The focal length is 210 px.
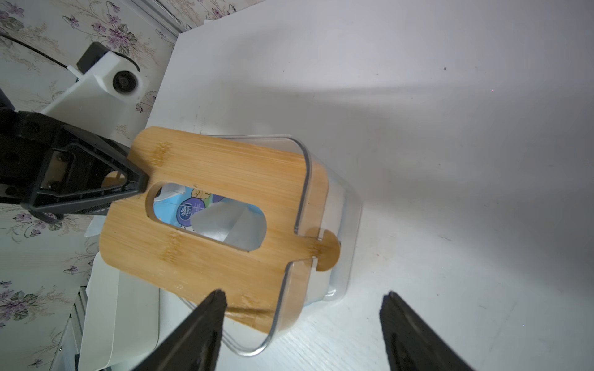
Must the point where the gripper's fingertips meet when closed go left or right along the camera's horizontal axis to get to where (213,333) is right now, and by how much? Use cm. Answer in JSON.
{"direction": "left", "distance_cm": 3.7}

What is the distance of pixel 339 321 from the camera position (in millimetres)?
191

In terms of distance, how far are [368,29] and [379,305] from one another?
0.911 ft

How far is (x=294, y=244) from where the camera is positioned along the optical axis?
128mm

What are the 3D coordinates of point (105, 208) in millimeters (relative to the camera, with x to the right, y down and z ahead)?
(-172, 20, 184)

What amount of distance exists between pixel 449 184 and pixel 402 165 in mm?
39

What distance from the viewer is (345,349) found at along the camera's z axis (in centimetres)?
18.4

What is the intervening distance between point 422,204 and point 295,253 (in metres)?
0.12

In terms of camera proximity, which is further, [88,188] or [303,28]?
[303,28]

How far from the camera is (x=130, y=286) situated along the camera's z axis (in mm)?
326

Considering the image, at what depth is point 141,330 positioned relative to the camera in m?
0.32

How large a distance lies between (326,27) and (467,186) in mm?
255

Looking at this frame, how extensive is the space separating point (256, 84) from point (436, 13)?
24.5cm

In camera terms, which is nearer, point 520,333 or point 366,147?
point 520,333

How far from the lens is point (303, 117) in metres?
0.27

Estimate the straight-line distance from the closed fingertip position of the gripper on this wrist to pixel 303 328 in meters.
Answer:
0.14

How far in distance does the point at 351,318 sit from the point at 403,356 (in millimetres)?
129

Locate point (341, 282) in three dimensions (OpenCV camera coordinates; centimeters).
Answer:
(4.1, 8.7, 19.8)

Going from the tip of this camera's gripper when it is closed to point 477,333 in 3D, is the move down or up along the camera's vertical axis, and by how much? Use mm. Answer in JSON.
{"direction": "down", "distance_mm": 45}

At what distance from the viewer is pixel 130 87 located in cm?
20.5

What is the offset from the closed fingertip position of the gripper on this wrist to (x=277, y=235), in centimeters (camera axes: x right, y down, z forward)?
(-1.4, -2.1, 3.7)

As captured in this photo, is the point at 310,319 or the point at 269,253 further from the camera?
the point at 310,319

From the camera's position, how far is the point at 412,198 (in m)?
0.18

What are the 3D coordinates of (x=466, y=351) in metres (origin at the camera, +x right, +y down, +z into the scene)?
(0.116, 0.108, 0.143)

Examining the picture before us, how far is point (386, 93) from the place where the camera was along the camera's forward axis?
0.708ft

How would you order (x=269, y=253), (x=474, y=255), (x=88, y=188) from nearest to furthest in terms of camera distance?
(x=269, y=253), (x=474, y=255), (x=88, y=188)

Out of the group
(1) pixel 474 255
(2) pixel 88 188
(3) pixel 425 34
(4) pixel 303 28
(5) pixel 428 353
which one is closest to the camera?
(5) pixel 428 353
